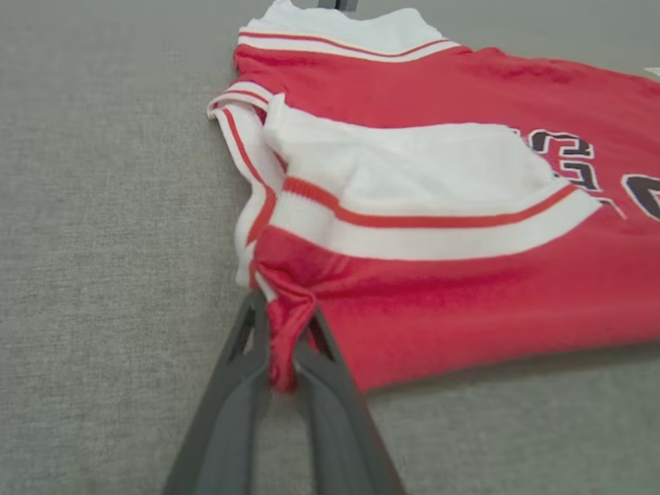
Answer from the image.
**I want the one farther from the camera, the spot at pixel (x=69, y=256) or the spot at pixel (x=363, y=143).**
the spot at pixel (x=363, y=143)

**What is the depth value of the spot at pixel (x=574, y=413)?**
0.151m

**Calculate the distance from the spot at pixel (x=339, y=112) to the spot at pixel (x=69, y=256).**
0.150m

